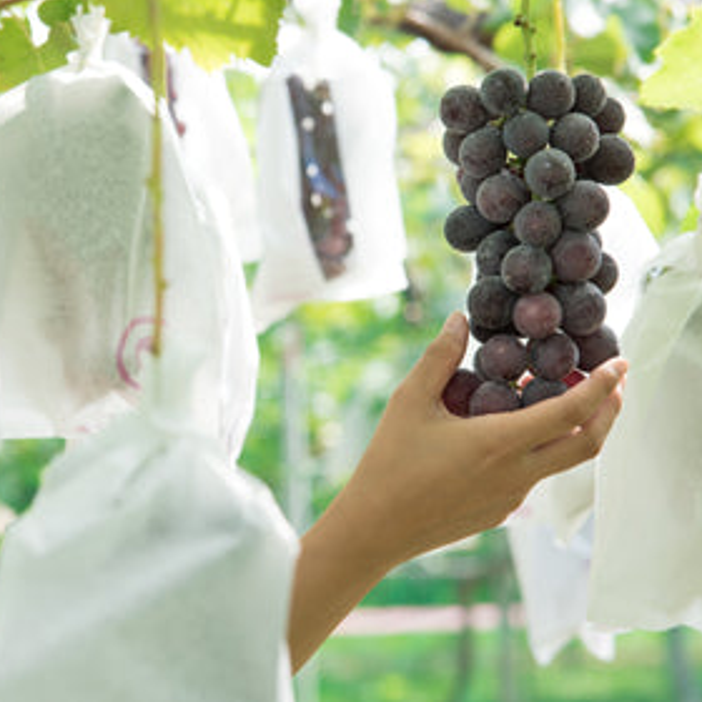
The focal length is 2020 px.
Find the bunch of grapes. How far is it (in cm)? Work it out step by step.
Pixel: (532, 231)
Edge pixels: (525, 404), (542, 71)
Apparent span = √((542 − 525)² + (404 − 71)²) = 333 px
Physical span ≈ 19.2 cm
Distance = focal length × physical span / apparent span = 2020 × 19.2 / 333 = 116.5 cm
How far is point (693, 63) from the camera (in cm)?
143.0
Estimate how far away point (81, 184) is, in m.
1.16
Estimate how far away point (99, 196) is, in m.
1.16
